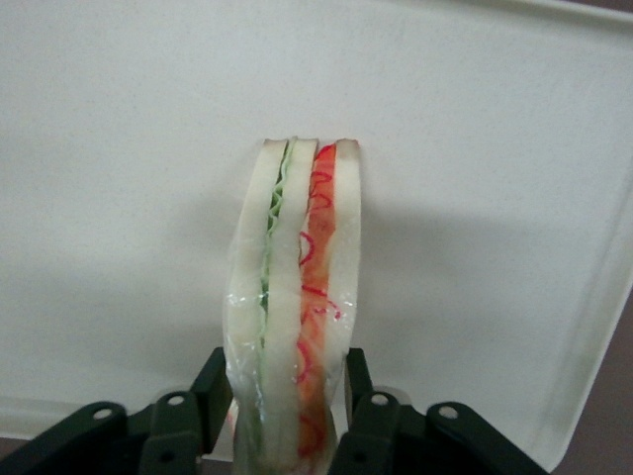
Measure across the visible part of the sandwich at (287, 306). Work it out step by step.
Physical span ≈ 4.8 cm
Edges: (224, 302), (356, 311)
Apparent span = √((356 − 224)² + (311 − 302)²) = 132 px
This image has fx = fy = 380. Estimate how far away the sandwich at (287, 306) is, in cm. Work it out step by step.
Distance = focal length × physical span / apparent span = 380 × 4.8 / 132 = 13.8 cm
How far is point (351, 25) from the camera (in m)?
0.175
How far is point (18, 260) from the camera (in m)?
0.198
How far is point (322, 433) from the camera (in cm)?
13.7
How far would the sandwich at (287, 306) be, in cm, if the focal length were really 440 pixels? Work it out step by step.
Distance = focal length × physical span / apparent span = 440 × 4.8 / 132 = 16.0 cm
